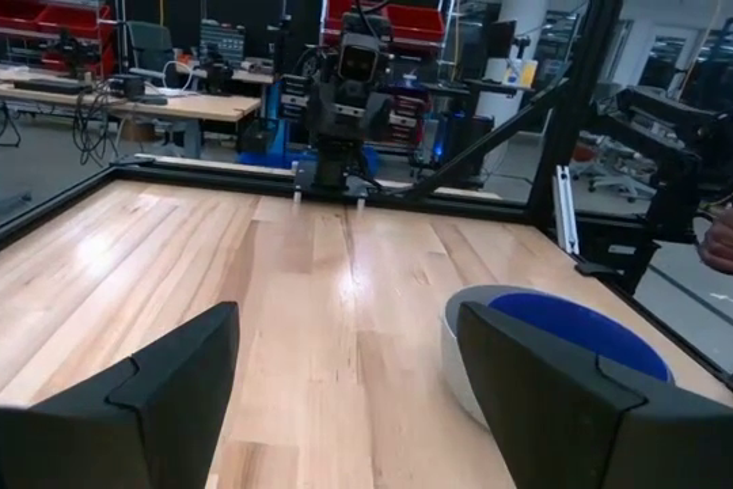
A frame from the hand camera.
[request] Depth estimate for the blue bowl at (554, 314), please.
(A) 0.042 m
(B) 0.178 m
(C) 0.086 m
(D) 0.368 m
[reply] D
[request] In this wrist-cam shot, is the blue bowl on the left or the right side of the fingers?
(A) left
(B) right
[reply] B
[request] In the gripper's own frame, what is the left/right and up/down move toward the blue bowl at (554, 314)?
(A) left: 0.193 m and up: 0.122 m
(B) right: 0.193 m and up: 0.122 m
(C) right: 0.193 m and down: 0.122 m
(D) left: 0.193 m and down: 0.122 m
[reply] C
